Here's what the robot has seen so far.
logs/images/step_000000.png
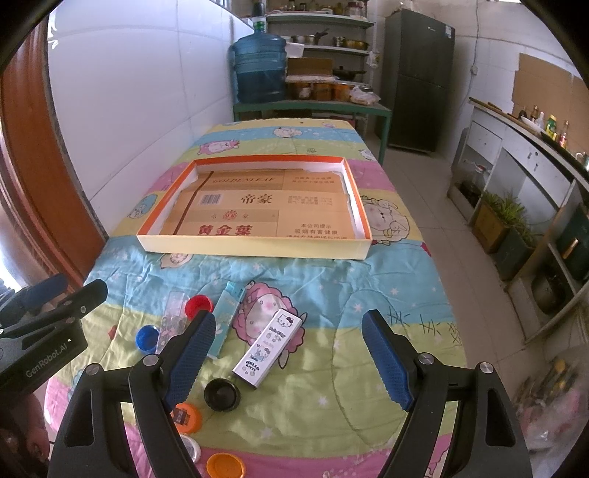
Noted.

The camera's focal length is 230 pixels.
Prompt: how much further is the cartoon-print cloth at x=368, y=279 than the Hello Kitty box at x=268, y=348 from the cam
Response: 0.062m

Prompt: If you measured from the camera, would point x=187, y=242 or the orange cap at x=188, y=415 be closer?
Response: the orange cap at x=188, y=415

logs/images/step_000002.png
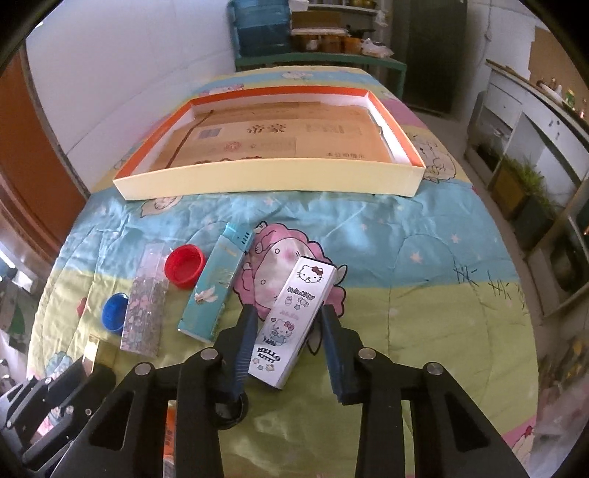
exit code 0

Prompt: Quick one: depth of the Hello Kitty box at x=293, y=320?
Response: 0.119m

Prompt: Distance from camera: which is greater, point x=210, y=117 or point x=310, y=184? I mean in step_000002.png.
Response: point x=210, y=117

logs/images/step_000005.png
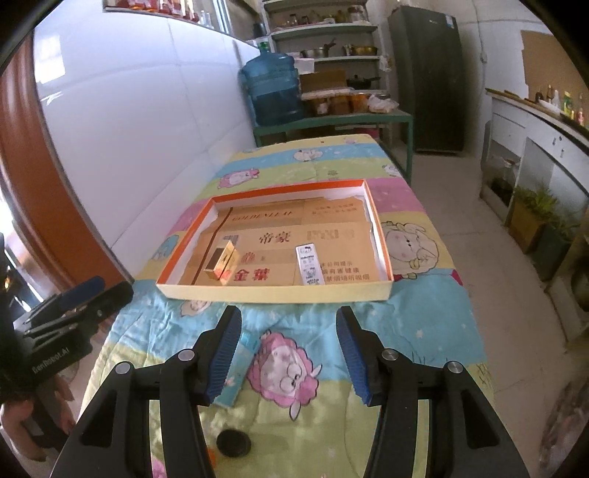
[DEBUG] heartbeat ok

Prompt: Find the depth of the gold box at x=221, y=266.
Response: 0.308m

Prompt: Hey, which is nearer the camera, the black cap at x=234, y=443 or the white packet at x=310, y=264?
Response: the black cap

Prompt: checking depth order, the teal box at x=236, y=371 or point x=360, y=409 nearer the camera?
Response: point x=360, y=409

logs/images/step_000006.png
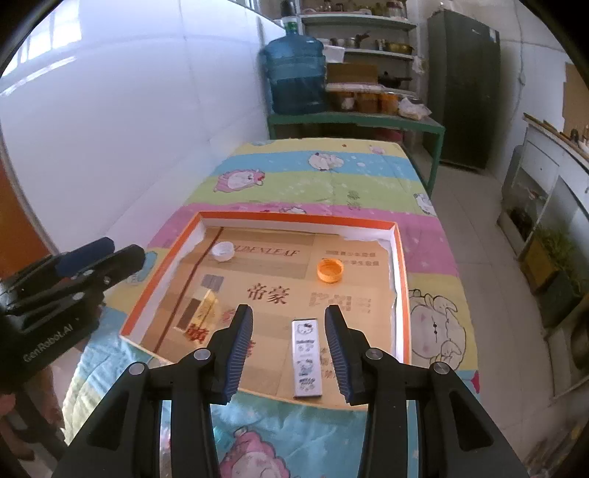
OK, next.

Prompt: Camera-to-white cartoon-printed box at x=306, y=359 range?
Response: 0.191m

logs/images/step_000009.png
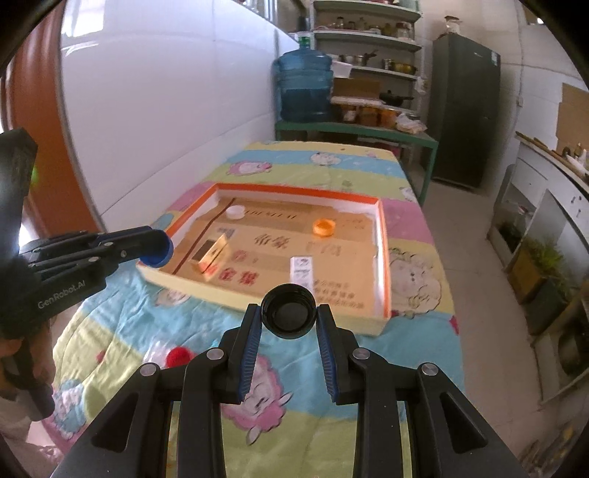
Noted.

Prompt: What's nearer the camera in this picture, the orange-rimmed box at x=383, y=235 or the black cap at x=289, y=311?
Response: the black cap

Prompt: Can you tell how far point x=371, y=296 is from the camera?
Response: 0.243m

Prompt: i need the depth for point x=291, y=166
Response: 0.536m

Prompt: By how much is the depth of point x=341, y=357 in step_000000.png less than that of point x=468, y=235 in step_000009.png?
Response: 0.963m

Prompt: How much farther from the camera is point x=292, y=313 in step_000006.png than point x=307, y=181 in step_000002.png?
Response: 0.061m

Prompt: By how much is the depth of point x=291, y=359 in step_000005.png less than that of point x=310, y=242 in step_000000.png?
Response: 0.041m

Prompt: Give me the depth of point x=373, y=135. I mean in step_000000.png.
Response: 2.109m

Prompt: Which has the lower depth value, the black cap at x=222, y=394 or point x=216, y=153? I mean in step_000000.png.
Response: the black cap at x=222, y=394

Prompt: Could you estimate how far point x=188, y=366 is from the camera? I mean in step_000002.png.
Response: 0.067m

